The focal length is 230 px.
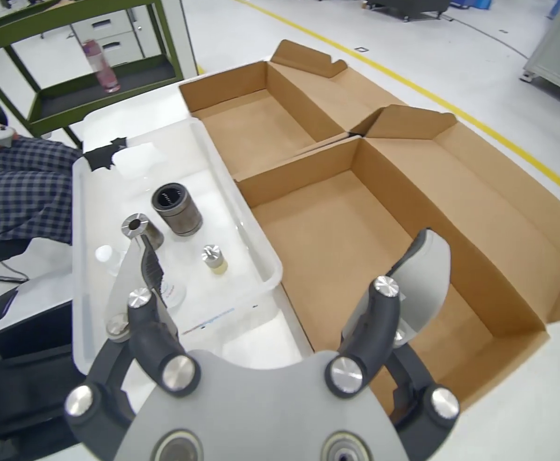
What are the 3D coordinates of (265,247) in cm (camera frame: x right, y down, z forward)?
(-1.6, 1.8, 23.0)

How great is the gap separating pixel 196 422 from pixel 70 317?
2.509 ft

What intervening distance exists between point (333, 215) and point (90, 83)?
4.486 feet

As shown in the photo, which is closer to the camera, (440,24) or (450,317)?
(450,317)

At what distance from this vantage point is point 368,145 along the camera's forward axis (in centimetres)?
34.7

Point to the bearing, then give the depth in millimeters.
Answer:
[175, 210], 296 millimeters

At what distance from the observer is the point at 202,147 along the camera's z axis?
37.5cm

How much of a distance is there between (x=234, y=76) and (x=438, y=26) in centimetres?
396.9

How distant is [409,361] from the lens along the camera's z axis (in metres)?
0.083

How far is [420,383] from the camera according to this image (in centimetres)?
7.6

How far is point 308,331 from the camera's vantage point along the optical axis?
27.7cm

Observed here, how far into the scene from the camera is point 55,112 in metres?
0.857

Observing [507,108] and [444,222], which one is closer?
[444,222]

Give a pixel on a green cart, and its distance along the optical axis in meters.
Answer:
[75,19], 0.613 meters

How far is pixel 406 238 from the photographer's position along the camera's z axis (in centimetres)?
33.5

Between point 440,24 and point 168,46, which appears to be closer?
point 168,46

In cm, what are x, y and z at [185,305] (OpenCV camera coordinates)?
(-12.7, 10.1, 30.0)

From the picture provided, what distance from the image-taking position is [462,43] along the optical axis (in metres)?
2.380

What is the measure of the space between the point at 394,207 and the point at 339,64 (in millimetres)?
491
